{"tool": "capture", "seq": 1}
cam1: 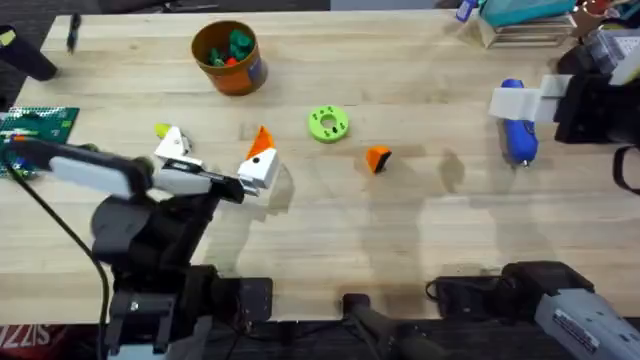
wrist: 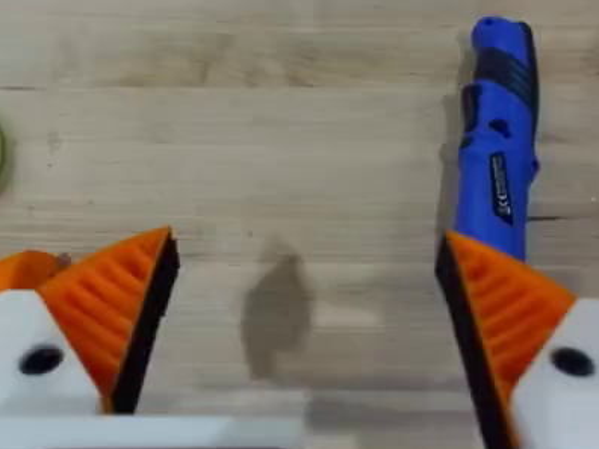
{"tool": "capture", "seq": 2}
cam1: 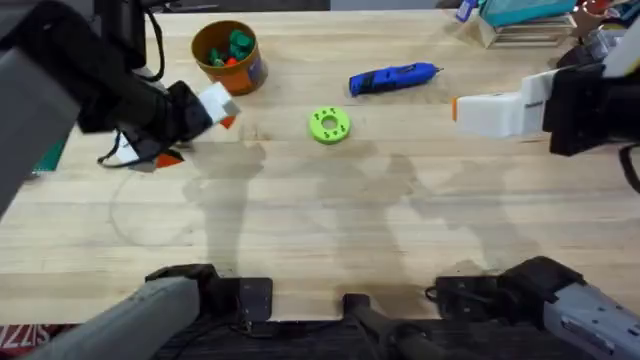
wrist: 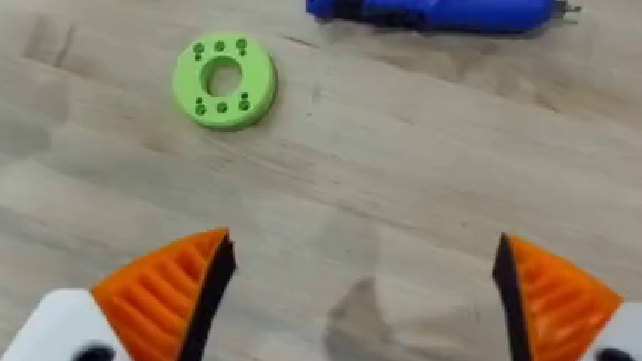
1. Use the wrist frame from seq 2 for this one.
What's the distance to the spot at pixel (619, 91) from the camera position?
The spot at pixel (619, 91) is at a depth of 45.1 cm.
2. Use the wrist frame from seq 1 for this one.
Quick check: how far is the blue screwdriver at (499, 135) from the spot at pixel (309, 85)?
The actual distance between the blue screwdriver at (499, 135) and the spot at pixel (309, 85) is close to 14.8 cm.
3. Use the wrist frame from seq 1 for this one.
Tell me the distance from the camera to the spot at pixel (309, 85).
The distance between the camera and the spot at pixel (309, 85) comes out to 43.1 cm.
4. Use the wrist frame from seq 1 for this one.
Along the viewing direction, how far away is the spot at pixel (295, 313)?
The estimated depth of the spot at pixel (295, 313) from the camera is 40.6 cm.
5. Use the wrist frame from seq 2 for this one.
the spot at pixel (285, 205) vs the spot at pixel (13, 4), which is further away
Measured from the camera, the farther of the spot at pixel (285, 205) and the spot at pixel (13, 4) is the spot at pixel (13, 4).
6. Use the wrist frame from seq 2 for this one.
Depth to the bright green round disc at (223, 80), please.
The depth of the bright green round disc at (223, 80) is 50.0 cm.
